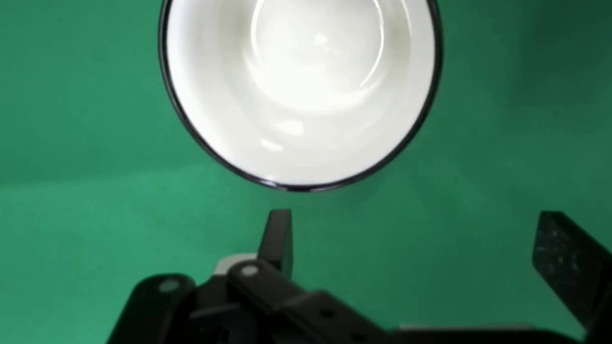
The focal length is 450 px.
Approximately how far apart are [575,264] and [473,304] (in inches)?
6.88

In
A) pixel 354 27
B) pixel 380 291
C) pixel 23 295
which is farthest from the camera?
pixel 23 295

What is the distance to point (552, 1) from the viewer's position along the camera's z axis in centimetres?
21.5

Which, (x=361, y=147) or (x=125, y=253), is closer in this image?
(x=361, y=147)

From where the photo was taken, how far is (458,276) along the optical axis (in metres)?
0.285

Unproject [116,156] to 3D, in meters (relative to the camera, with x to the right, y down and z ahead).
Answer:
(-0.112, -0.009, 0.277)

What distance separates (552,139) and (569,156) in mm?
15

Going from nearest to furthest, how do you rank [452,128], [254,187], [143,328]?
[143,328]
[452,128]
[254,187]

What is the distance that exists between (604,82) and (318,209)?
17.0cm

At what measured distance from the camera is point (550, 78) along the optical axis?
0.754 ft

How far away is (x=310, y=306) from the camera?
0.093 metres

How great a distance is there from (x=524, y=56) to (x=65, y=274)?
31.6cm

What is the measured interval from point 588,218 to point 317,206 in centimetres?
16.0

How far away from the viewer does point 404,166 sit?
25.8cm

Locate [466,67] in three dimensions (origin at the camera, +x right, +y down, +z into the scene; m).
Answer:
(0.084, -0.054, 0.232)

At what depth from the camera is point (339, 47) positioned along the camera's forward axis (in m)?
0.226

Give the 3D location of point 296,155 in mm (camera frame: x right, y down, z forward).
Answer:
(-4, -7, 181)

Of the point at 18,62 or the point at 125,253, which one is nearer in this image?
the point at 18,62

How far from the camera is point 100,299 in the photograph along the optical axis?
1.058ft

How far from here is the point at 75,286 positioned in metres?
0.320

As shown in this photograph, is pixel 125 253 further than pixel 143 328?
Yes

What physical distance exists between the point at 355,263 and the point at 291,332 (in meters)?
0.203

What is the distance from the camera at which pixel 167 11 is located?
0.150 m
